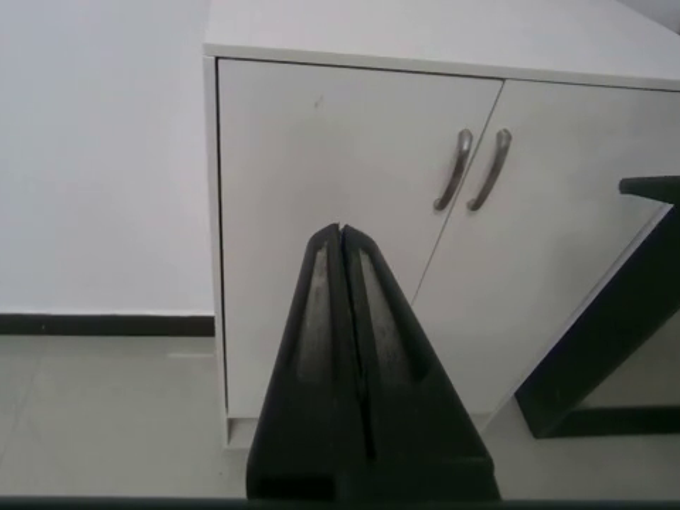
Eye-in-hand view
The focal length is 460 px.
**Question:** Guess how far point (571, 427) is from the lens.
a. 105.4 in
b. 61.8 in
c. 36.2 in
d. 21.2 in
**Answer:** c. 36.2 in

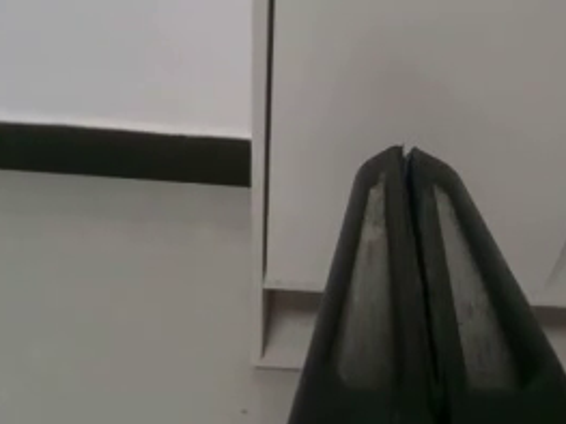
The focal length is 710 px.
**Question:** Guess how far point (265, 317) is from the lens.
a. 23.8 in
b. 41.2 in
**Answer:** a. 23.8 in

